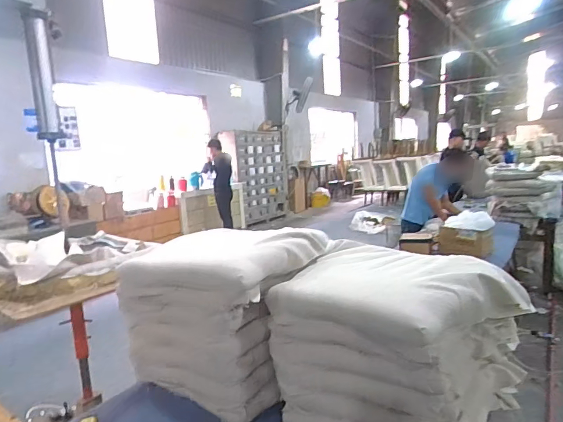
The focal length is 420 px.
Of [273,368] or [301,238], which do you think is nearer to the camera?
[273,368]

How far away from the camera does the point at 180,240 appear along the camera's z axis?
57.89 inches

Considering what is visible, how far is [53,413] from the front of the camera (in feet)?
7.08

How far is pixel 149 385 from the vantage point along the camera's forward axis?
1.33m

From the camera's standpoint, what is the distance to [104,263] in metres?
1.62

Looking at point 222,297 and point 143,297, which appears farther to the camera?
point 143,297

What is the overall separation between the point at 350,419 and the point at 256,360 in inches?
11.17

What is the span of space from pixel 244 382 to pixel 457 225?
2088mm

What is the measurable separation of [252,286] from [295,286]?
10.9 cm

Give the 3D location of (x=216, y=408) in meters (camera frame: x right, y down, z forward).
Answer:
(-0.177, 0.539, 1.137)

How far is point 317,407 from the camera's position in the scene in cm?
106.1

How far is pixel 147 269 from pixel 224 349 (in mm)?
303

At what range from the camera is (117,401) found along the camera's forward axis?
1.25 metres

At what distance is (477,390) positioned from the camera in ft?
3.36

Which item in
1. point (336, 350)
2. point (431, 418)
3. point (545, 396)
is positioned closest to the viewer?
point (431, 418)

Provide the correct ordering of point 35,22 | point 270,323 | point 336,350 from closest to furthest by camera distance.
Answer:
point 336,350 → point 270,323 → point 35,22

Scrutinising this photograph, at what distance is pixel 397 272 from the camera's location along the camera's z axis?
1.05 m

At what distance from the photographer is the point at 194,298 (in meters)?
1.11

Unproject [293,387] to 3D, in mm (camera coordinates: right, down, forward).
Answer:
(31, 467, 1097)

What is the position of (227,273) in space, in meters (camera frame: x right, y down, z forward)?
(-0.131, 0.150, 1.000)

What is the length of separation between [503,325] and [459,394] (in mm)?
326

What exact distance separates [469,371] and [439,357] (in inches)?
7.55
